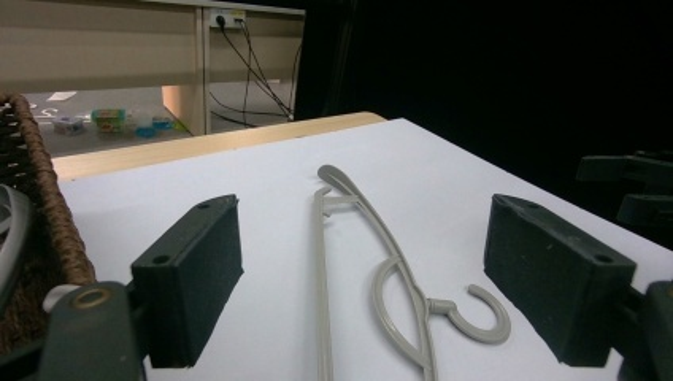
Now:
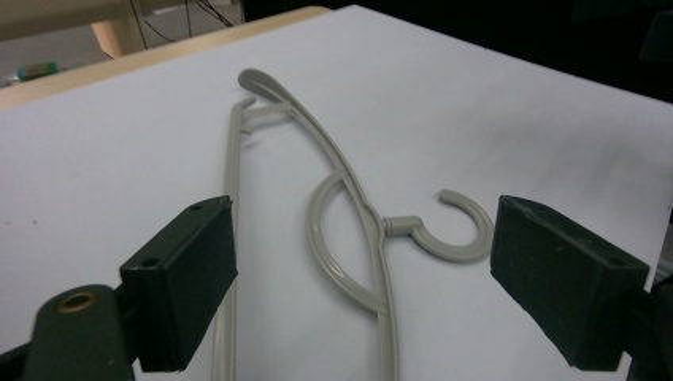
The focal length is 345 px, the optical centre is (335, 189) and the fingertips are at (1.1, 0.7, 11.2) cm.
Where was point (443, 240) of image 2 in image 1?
[471, 323]
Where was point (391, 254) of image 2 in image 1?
[432, 327]
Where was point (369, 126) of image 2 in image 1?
[415, 224]
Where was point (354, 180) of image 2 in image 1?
[406, 265]
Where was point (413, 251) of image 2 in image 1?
[448, 328]
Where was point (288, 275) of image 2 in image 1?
[357, 328]
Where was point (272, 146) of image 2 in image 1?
[342, 228]
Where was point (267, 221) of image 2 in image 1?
[341, 286]
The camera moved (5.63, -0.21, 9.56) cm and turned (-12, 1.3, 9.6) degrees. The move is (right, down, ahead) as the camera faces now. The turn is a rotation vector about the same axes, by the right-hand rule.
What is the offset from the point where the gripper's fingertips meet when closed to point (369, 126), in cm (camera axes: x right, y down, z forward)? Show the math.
In image 1: (415, 224)
Lens distortion: small
Without the rotation = (415, 224) rotated by (12, -1.3, -9.6) degrees = (406, 139)
Disparity in x = 406 - 369 = 37 px
Pixels from centre = 406 - 335 = 71 px
Depth = (focal length * move right - pixels from centre * move ahead) / disparity = (345 * 5.63 - 71 * 9.56) / 37 = (1942.35 - 678.76) / 37 = 1263.59 / 37 = 34.2 cm
Right of the camera = (x - centre x) * depth / focal length = (369 - 335) * 34.2 / 345 = 3.4 cm
Down from the camera = (y - centre y) * depth / focal length = (126 - 189) * 34.2 / 345 = -6.2 cm
From the fingertips = (right, down, depth) - fingertips = (3.4, -6.2, 34.2) - (1.1, 0.7, 11.2) = (2.3, -6.9, 23.0) cm
Would closing now pinch that exact spot? no
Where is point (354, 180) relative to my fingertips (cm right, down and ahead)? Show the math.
In image 1: (406, 265)
Lens distortion: small
Without the rotation = (406, 265) rotated by (12, -1.3, -9.6) degrees = (402, 180)
Disparity in x = 402 - 354 = 48 px
Pixels from centre = 402 - 335 = 67 px
Depth = (focal length * move right - pixels from centre * move ahead) / disparity = (345 * 5.63 - 67 * 9.56) / 48 = (1942.35 - 640.52) / 48 = 1301.83 / 48 = 27.1 cm
Right of the camera = (x - centre x) * depth / focal length = (354 - 335) * 27.1 / 345 = 1.5 cm
Down from the camera = (y - centre y) * depth / focal length = (180 - 189) * 27.1 / 345 = -0.7 cm
From the fingertips = (right, down, depth) - fingertips = (1.5, -0.7, 27.1) - (1.1, 0.7, 11.2) = (0.4, -1.4, 15.9) cm
Would closing now pinch that exact spot? no
